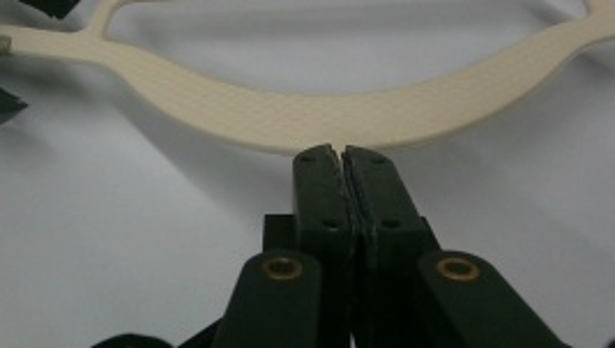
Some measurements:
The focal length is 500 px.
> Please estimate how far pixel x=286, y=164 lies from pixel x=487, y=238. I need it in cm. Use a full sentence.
The actual distance between pixel x=286, y=164 and pixel x=487, y=238 is close to 5.8cm.
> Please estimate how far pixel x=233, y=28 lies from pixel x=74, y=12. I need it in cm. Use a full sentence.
The actual distance between pixel x=233, y=28 and pixel x=74, y=12 is close to 6.2cm.
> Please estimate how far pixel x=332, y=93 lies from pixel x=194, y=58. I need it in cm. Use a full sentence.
The actual distance between pixel x=332, y=93 and pixel x=194, y=58 is close to 4.9cm.
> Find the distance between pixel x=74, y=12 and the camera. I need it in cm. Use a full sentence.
Pixel x=74, y=12 is at a depth of 17.8cm.
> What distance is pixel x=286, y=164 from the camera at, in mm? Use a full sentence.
In this image, the depth of pixel x=286, y=164 is roughly 145mm.
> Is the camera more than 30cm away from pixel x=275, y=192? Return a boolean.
false
